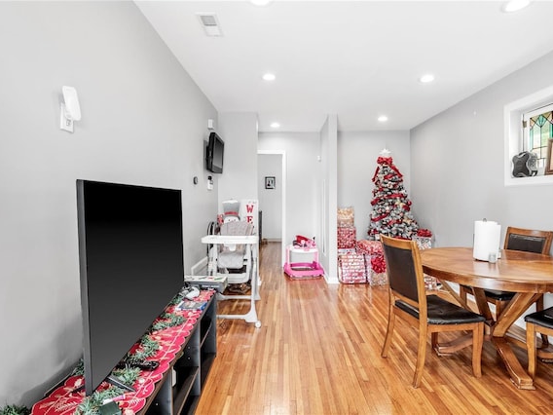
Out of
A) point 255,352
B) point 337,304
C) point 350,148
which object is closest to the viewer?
point 255,352

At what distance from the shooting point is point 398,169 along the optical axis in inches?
223

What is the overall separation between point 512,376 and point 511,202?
71.6 inches

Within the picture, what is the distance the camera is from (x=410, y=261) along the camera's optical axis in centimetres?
212

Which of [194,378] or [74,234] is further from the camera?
[194,378]

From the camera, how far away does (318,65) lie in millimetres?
2904

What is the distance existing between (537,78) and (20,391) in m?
4.25

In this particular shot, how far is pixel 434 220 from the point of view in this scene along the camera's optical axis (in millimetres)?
4781

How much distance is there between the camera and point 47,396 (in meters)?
1.10

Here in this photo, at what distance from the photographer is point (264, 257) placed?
270 inches

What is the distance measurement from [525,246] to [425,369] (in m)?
1.55

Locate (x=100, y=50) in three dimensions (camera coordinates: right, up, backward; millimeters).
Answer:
(-940, 841, -1592)

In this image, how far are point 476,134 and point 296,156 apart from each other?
298 centimetres

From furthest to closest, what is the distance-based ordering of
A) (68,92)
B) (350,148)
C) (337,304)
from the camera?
(350,148)
(337,304)
(68,92)

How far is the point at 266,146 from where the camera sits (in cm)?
579

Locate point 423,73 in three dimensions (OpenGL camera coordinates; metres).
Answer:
(1.54, 1.40, -3.12)

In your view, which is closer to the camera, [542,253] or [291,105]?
[542,253]

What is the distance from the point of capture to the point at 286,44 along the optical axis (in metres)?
2.49

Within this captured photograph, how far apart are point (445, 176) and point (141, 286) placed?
446cm

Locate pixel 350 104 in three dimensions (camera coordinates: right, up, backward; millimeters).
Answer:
(1023, 1430, -4145)

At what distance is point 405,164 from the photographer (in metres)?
5.68

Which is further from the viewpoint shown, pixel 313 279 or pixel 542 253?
pixel 313 279

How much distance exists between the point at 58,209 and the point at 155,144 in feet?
3.71
